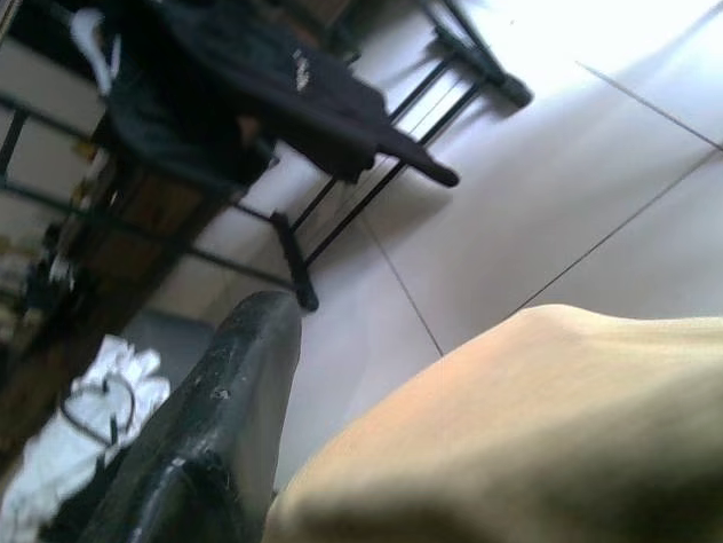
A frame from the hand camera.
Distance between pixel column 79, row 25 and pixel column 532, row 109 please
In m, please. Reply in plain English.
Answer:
Around 0.787 m.
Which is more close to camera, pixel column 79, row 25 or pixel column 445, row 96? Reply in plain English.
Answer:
Closer: pixel column 79, row 25
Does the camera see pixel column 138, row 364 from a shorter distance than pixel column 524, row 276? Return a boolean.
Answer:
false
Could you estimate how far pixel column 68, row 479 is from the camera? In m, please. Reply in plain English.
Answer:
Depth: 0.807 m.
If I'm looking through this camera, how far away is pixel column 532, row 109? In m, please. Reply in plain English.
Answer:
About 0.908 m.
